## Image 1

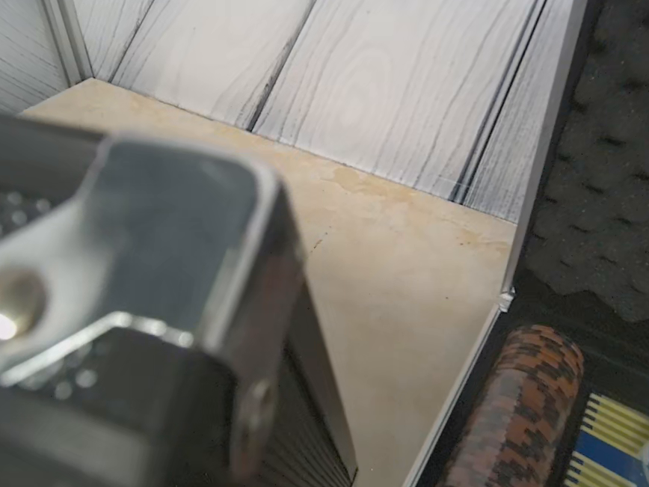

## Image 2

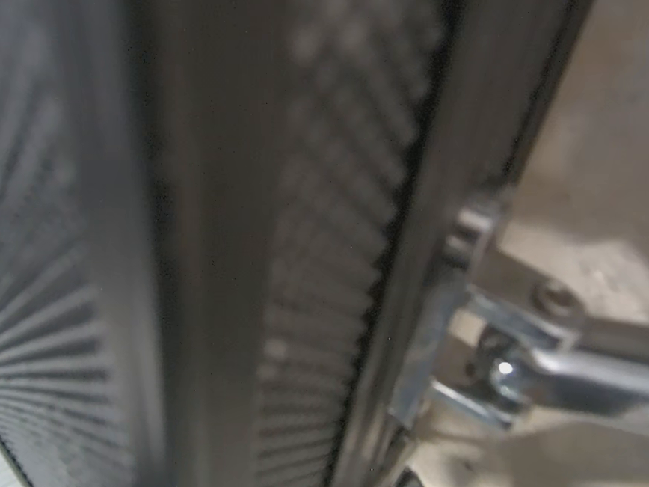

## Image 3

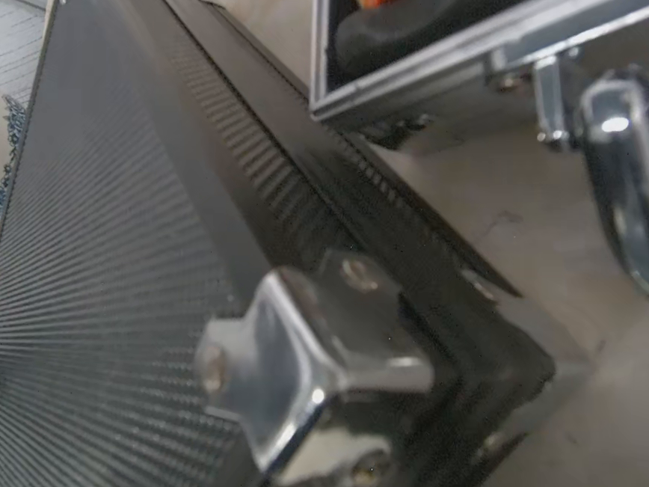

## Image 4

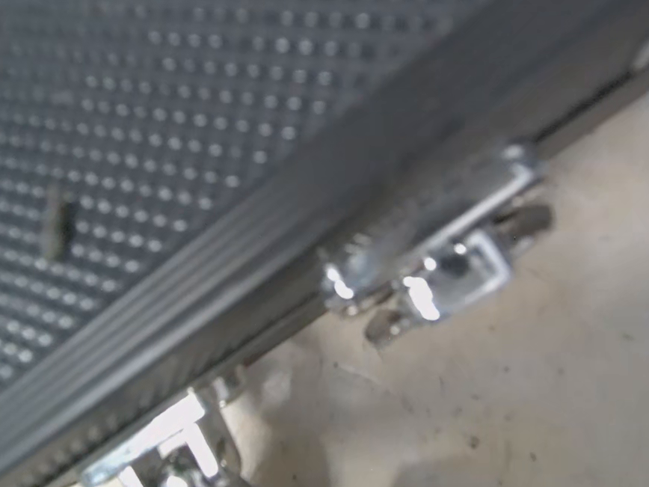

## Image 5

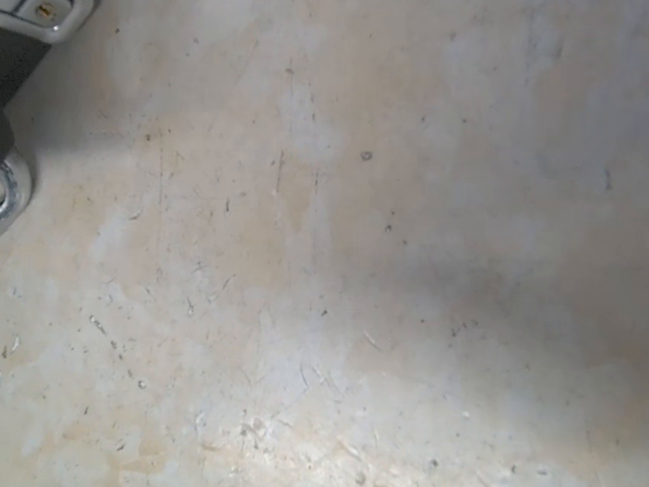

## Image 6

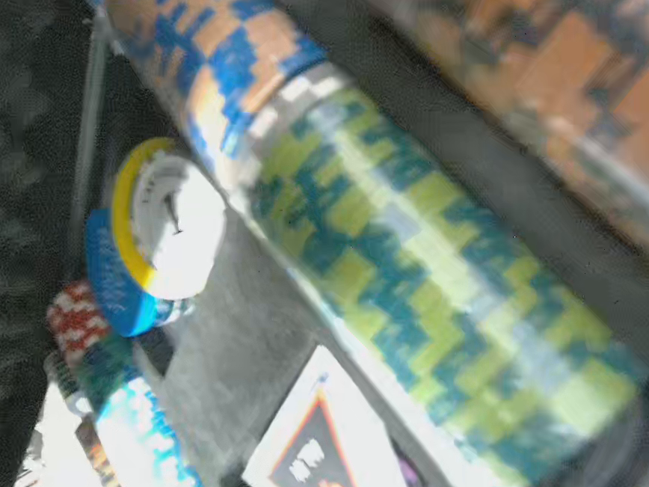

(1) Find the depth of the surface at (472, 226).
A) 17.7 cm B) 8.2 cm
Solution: B
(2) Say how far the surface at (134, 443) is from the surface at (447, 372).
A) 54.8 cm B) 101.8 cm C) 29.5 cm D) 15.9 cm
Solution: D
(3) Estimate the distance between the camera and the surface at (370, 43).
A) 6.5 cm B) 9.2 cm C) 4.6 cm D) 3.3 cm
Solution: B
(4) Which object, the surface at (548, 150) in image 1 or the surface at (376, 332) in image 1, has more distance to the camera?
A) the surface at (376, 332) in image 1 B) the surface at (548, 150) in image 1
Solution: A
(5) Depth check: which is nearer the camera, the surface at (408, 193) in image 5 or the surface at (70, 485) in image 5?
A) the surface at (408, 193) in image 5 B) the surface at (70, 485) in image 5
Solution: A
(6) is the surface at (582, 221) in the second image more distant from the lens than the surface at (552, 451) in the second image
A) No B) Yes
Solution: A
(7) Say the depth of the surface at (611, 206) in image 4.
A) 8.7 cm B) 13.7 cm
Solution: A
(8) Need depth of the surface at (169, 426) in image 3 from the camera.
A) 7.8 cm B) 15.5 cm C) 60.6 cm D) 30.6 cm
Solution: A
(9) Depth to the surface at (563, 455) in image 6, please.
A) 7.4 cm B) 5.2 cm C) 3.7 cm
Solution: A
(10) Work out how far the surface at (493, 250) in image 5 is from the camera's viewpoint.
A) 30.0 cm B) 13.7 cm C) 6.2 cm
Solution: B
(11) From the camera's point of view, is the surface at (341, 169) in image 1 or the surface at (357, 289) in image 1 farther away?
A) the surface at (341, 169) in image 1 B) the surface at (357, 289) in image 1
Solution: A
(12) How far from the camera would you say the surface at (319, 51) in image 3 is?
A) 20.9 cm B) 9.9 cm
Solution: B
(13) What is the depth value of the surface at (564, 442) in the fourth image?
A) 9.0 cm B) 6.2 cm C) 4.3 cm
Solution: A
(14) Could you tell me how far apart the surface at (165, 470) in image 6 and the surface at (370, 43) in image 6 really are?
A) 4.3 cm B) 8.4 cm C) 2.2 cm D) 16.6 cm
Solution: D
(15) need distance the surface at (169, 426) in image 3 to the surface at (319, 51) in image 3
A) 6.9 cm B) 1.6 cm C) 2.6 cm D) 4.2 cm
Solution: A
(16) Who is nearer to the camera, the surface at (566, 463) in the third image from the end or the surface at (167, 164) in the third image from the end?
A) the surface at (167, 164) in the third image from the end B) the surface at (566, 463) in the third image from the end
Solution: A
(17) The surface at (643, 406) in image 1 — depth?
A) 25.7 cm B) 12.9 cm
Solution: A
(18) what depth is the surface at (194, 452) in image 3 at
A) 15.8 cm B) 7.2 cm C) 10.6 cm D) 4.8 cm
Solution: B
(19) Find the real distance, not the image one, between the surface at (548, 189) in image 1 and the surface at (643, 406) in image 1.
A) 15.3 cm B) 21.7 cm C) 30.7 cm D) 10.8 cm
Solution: D
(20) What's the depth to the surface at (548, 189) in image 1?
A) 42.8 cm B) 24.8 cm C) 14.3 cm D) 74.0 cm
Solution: B
